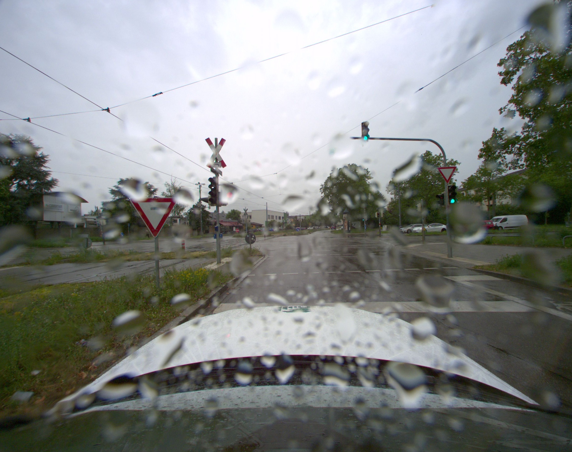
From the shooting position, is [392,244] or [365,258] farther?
[392,244]

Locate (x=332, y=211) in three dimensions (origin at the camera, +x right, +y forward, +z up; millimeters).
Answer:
(11723, 58610, 3422)

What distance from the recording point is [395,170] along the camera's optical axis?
10213mm

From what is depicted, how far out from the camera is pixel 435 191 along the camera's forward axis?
3643cm

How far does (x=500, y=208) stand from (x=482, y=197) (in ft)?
80.9

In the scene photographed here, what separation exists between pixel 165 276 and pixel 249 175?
16.7ft

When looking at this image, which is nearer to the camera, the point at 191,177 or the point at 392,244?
the point at 191,177

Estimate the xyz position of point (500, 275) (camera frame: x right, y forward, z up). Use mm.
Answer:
(5986, 6096, -1430)

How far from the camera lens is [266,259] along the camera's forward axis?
9674 mm

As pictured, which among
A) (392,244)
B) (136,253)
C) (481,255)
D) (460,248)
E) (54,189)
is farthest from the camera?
(54,189)

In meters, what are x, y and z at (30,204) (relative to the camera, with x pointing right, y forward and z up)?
(-46.68, 38.53, 3.56)

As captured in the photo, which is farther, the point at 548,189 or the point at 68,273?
the point at 548,189

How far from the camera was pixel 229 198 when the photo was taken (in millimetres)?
9297

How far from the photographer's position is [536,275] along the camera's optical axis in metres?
5.50

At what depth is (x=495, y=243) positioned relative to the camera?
1236 cm

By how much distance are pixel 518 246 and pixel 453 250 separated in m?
3.45

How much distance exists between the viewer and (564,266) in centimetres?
568

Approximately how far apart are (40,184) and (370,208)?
64.7 m

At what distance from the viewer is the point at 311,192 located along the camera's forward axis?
117ft

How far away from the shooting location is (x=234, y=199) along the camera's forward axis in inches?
368

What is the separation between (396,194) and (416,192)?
5.34 m

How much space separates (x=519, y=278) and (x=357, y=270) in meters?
4.06

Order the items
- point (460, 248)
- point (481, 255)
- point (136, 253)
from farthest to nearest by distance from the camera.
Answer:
point (136, 253) > point (460, 248) > point (481, 255)
